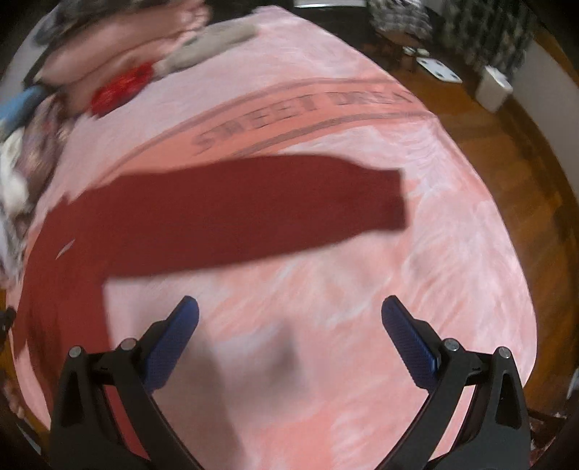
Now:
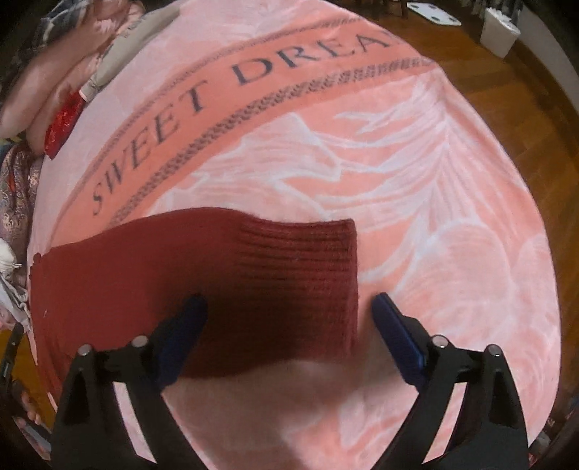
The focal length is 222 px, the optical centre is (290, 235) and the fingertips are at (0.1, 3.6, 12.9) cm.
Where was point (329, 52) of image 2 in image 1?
[380, 99]
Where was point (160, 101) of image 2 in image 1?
[276, 95]
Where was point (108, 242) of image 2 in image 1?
[230, 166]
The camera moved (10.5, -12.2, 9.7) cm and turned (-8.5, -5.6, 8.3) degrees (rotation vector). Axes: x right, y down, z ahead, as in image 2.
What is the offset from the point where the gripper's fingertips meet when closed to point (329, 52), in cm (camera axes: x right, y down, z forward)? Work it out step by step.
In image 1: (380, 99)
Lens distortion: too large to triangulate
Depth by eye ≈ 14.1 cm
Right of the camera ≈ 3.3 cm
Down from the camera ≈ -15.9 cm
From the fingertips = (right, down, depth) − fingertips = (3.3, -15.9, 14.1) − (0.1, 3.6, 12.9) = (3.2, -19.5, 1.2) cm
Would closing now pinch that exact spot? no
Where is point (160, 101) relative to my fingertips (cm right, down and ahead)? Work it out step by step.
In image 1: (276, 95)
Lens distortion: too large to triangulate
Depth by eye ≈ 17.6 cm
Right of the camera ≈ -14.0 cm
Down from the camera ≈ -14.5 cm
From the fingertips = (right, down, depth) − fingertips = (-14.0, -14.5, 17.6) − (0.1, 3.6, 12.9) = (-14.1, -18.1, 4.7) cm
Would closing now pinch that exact spot? no
